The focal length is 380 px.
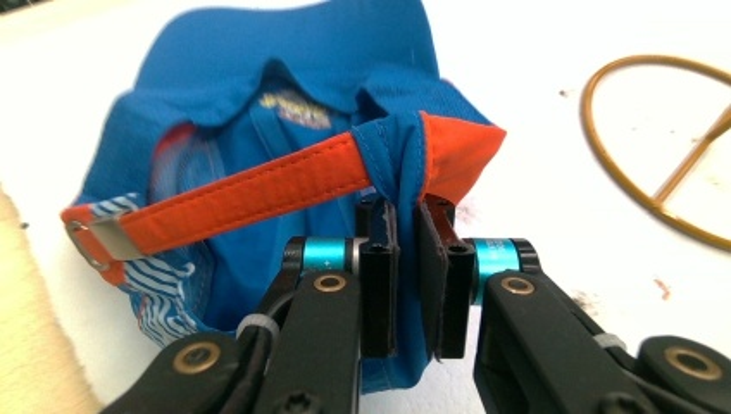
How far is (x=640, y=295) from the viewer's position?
0.189 meters

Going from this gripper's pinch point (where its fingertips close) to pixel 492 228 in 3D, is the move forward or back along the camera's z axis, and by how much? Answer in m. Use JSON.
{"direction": "forward", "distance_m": 0.087}

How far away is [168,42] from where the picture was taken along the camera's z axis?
20.7 cm

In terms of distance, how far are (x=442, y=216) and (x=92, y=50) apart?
0.265 metres

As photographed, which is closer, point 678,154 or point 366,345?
point 366,345

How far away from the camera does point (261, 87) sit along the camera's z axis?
219mm

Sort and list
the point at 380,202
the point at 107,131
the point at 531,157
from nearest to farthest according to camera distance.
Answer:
the point at 380,202 < the point at 107,131 < the point at 531,157

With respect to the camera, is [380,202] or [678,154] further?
[678,154]

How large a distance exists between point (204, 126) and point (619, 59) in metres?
0.291

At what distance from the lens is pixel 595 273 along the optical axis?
0.193 meters

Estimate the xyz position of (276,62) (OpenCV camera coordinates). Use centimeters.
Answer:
(-5.2, -8.4, 21.8)

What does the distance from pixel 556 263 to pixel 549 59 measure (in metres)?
0.163

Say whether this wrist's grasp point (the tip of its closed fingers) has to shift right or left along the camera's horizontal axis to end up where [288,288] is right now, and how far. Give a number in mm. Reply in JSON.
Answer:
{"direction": "left", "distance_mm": 25}

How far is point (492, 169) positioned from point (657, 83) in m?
0.161

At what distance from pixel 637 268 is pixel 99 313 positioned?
0.263m

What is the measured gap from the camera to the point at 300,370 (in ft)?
0.167

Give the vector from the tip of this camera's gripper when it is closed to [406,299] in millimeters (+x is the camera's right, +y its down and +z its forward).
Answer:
(1, 16, -19)

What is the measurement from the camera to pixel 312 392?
0.047 m

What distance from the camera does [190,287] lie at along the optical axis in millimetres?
147

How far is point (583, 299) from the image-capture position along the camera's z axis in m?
0.185

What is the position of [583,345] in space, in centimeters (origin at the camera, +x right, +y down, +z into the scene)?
(3.2, 2.1, 5.5)

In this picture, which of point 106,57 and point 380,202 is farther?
point 106,57

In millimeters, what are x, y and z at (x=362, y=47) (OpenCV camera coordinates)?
(-2, -92, 216)

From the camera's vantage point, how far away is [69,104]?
217 mm

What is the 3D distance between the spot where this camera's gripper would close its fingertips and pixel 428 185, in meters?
0.017

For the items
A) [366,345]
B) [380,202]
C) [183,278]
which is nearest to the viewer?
[366,345]

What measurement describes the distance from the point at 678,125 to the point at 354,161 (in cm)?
26.4
